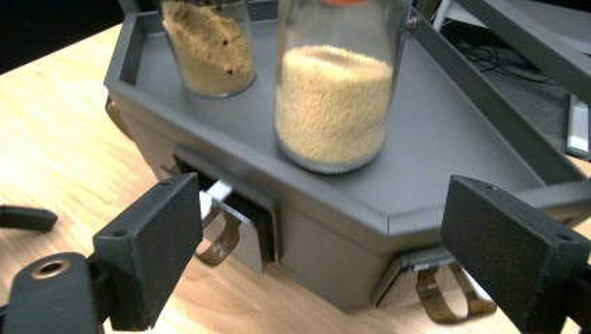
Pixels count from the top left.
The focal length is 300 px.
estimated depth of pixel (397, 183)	173 mm
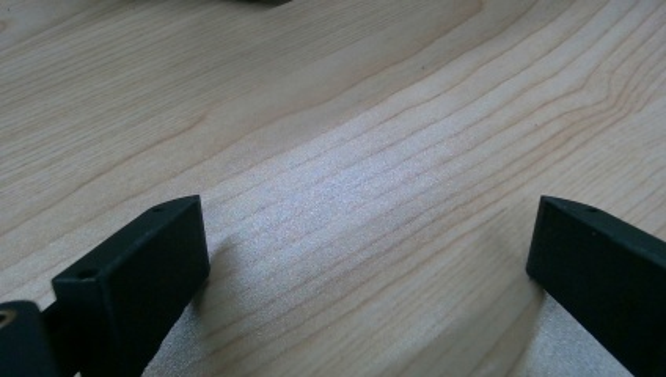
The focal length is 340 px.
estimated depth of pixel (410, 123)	144 mm
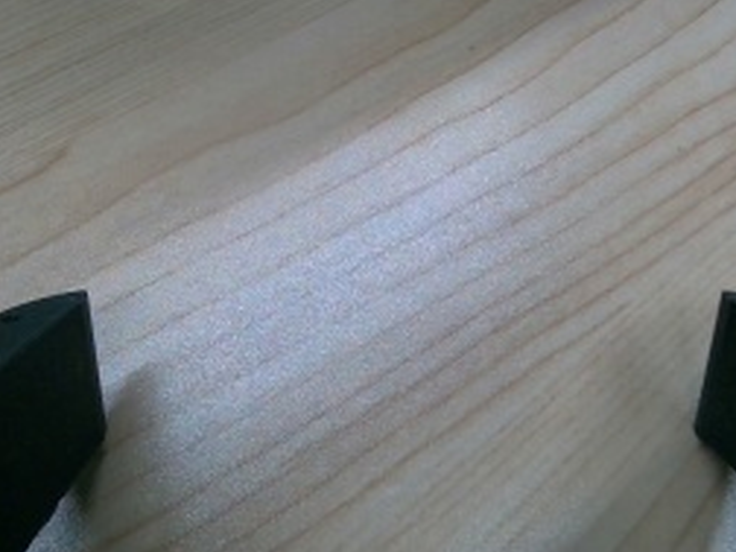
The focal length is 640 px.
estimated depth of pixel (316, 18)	161 mm
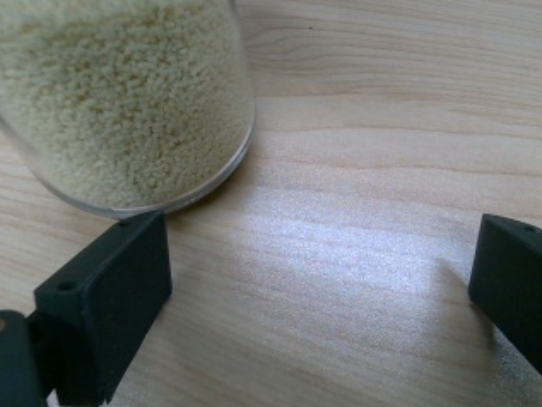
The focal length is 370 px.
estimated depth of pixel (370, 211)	82 mm
